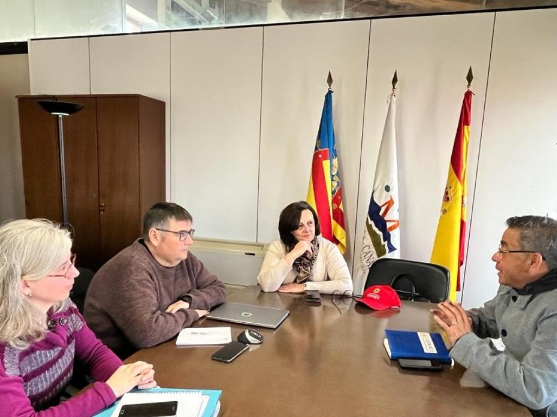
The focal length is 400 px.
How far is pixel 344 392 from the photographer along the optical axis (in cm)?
127

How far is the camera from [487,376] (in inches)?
51.3

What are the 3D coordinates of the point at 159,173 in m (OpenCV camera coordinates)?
(-1.14, -0.34, 3.79)

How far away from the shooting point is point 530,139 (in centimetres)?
303

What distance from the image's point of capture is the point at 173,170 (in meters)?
3.87

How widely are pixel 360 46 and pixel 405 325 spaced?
2373 millimetres

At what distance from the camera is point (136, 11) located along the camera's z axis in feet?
12.6

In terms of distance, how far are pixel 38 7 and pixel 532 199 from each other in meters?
4.95

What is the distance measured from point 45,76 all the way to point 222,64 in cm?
192

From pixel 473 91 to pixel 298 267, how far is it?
2006mm

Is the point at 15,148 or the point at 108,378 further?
the point at 15,148

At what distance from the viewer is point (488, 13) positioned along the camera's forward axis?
3.00 meters

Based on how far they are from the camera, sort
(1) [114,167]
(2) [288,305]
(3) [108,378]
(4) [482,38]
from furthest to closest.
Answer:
(1) [114,167], (4) [482,38], (2) [288,305], (3) [108,378]

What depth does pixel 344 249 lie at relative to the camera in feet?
11.2

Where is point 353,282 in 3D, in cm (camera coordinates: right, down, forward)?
(63, 62, 332)

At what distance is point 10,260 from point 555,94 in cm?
349

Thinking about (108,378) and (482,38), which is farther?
(482,38)

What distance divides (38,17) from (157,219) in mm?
3538

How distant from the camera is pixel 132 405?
1121 mm

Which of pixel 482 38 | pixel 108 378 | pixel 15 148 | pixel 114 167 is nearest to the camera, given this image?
pixel 108 378

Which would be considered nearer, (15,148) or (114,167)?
(114,167)

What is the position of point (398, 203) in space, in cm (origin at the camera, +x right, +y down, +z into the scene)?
(97, -4, 323)

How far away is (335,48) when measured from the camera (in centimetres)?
333
